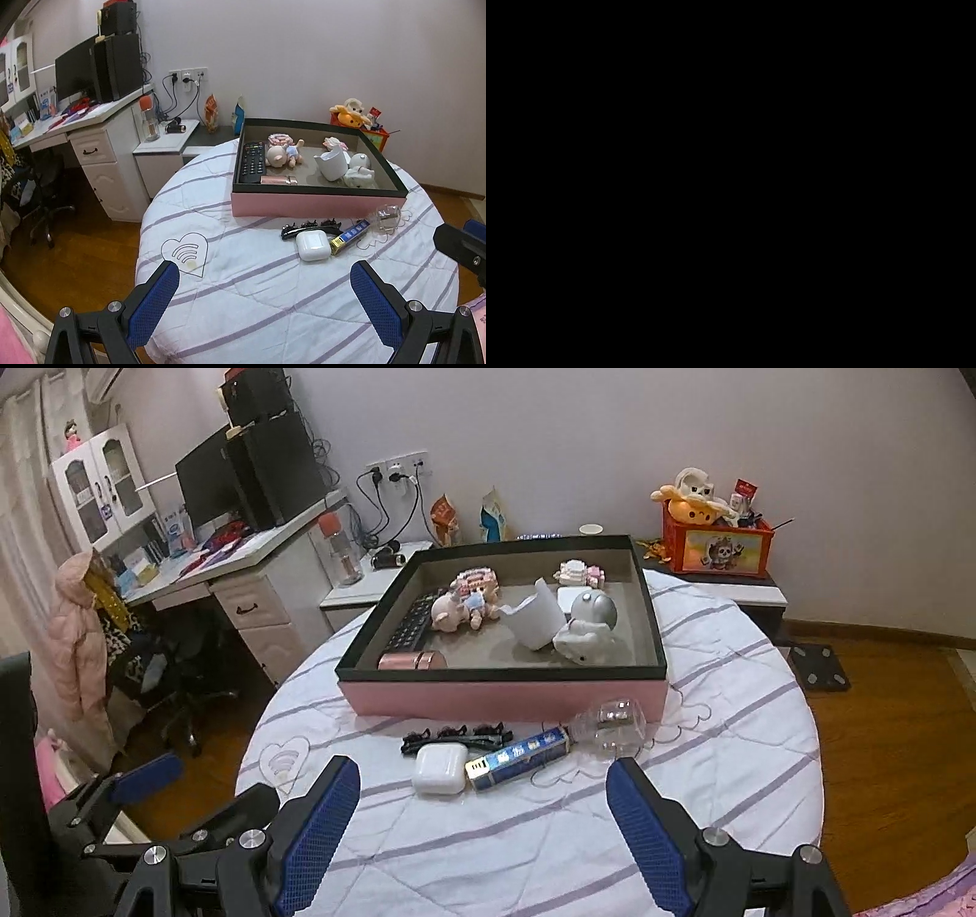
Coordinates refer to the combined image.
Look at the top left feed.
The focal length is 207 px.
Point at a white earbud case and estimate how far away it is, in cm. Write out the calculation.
Position in the image: (312, 245)
Opposite edges: (310, 230), (316, 261)
Apparent size = √((316 − 310)² + (261 − 230)²) = 32 px
Physical size ≈ 4.1 cm
Distance = focal length × physical size ÷ apparent size = 207 × 4.1 ÷ 32 = 26.5 cm
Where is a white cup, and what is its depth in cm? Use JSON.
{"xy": [332, 165], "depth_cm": 34.0}
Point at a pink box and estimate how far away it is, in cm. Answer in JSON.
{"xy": [318, 207], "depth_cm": 28.9}
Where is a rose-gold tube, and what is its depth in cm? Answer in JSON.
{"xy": [278, 180], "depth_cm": 28.9}
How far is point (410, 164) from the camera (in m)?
1.40
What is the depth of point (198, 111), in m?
1.18
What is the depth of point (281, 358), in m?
0.16
